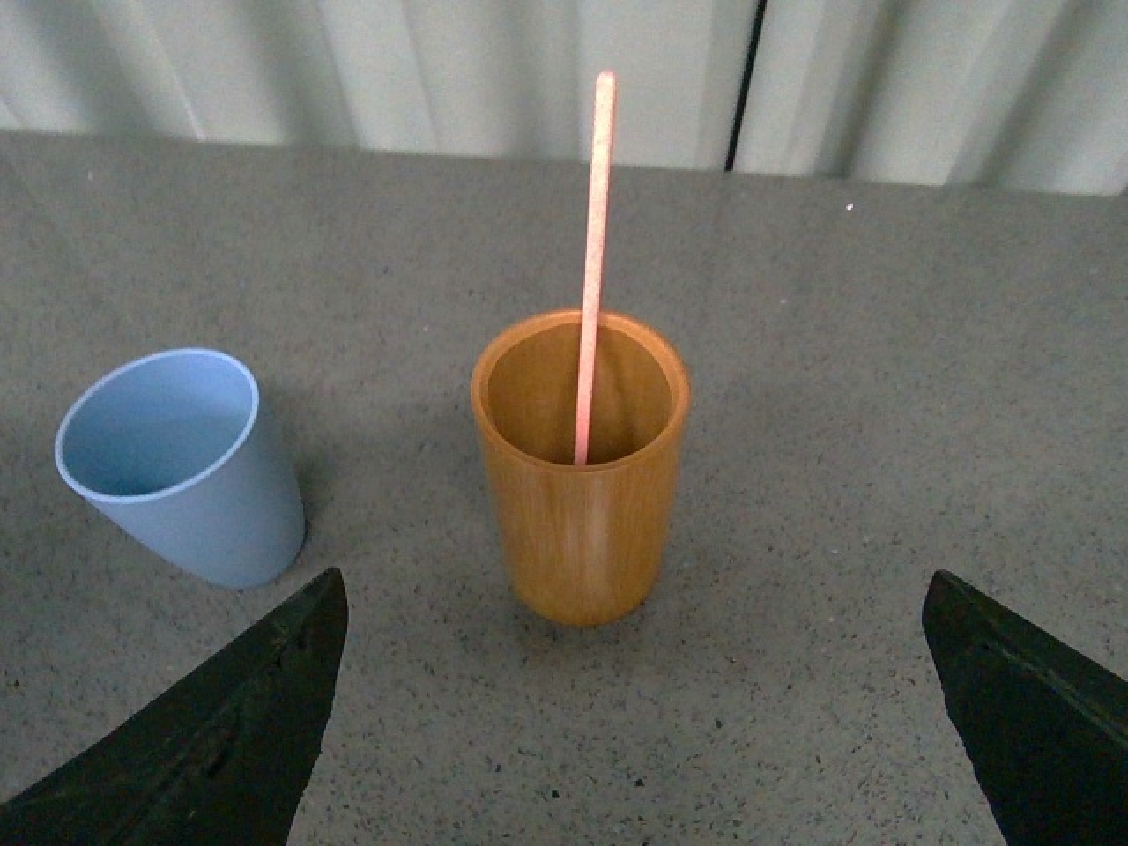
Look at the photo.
[request] longest dimension the blue cup at (170,445)
A rough figure will do. Don't use digits.
[reply] eleven centimetres
[request] Measure the width of the blue cup at (170,445) from the image. A rough figure will do. Don't use digits.
[reply] eight centimetres
